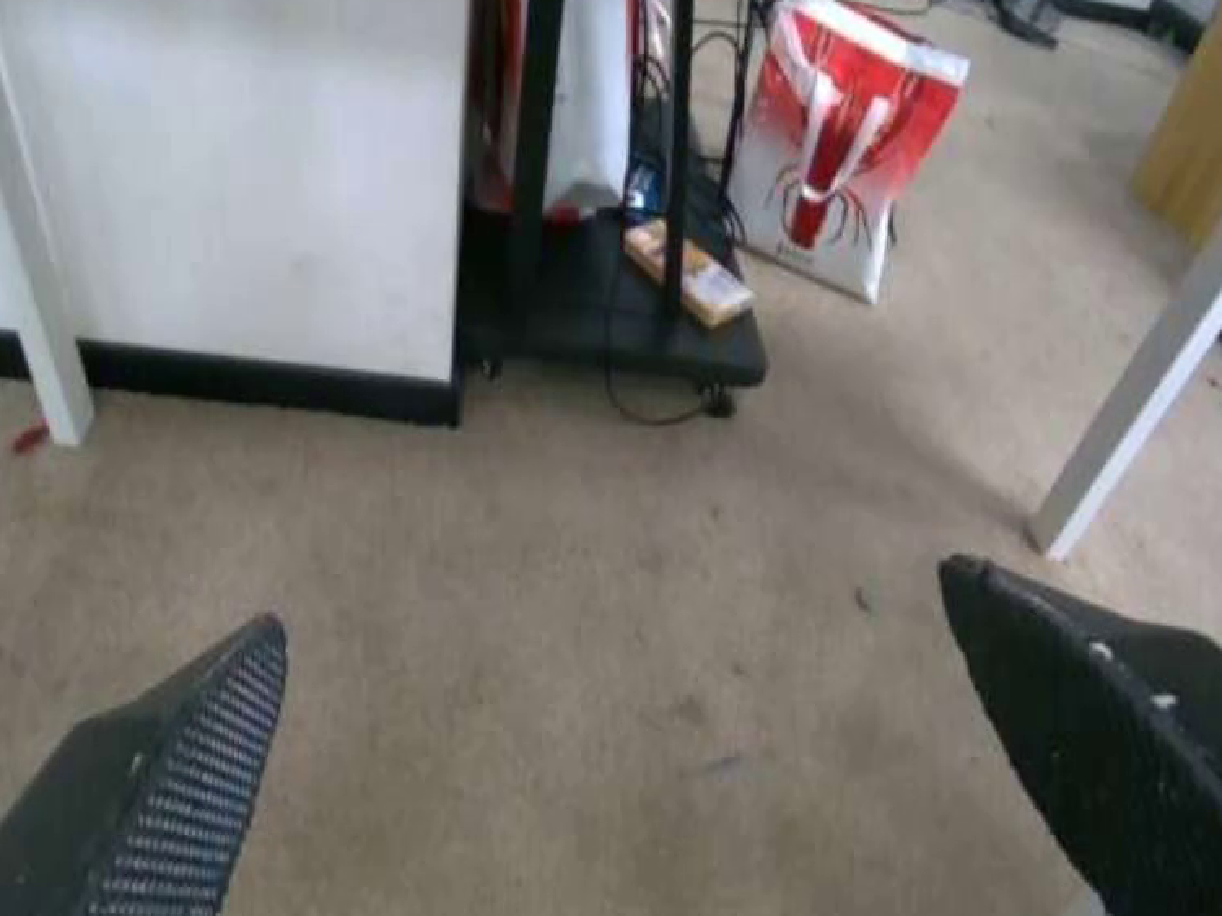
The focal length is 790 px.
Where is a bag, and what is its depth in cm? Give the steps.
Pixel: (853, 98)
Opposite edges: (749, 108), (912, 174)
Apparent size = √((912 - 749)² + (174 - 108)²) = 176 px
Actual size ≈ 25.9 cm
Distance from the camera = focal length × actual size / apparent size = 790 × 25.9 / 176 = 116.3 cm
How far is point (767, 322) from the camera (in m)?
1.230
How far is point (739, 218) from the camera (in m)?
1.316
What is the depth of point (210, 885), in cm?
9.7
